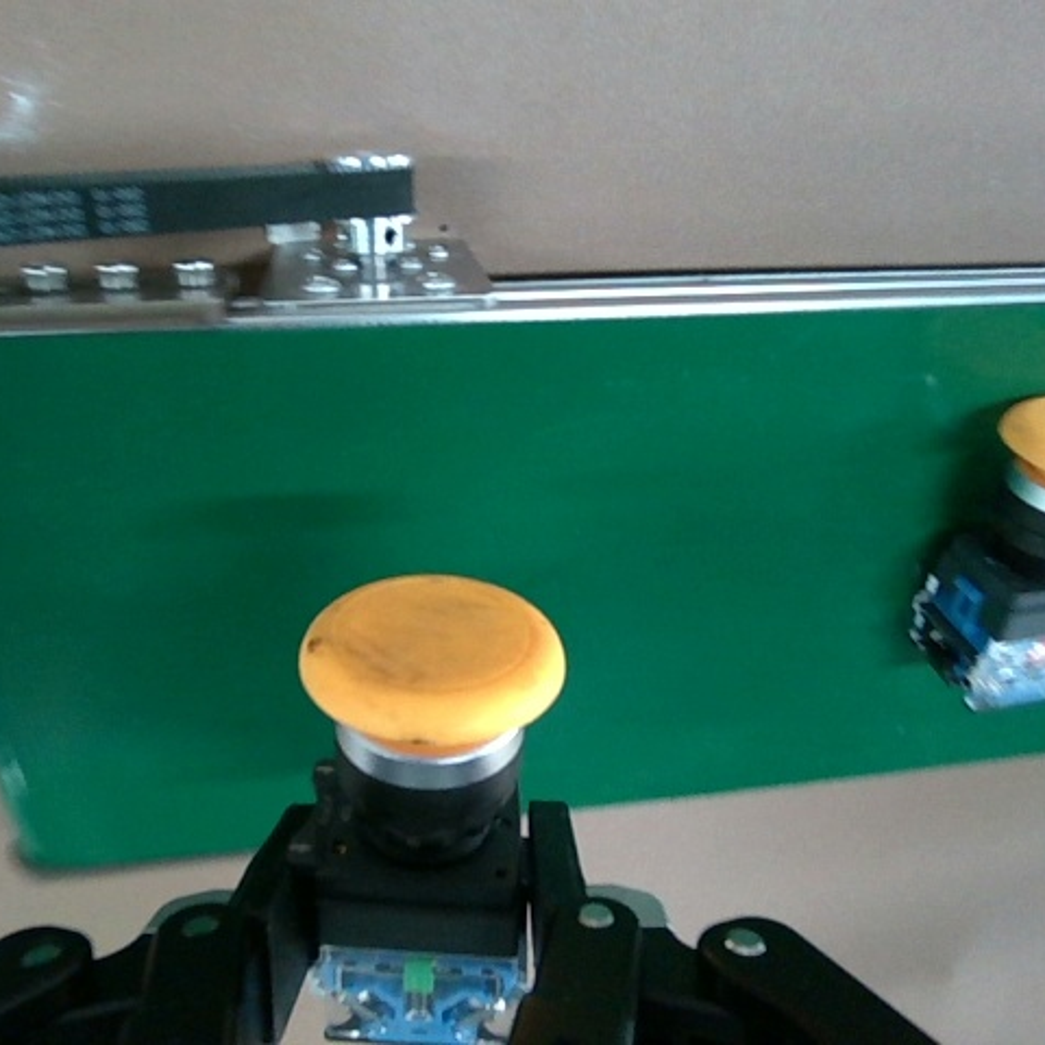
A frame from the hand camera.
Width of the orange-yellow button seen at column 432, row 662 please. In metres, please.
0.037 m.
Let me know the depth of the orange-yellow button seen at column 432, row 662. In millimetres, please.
117 mm.
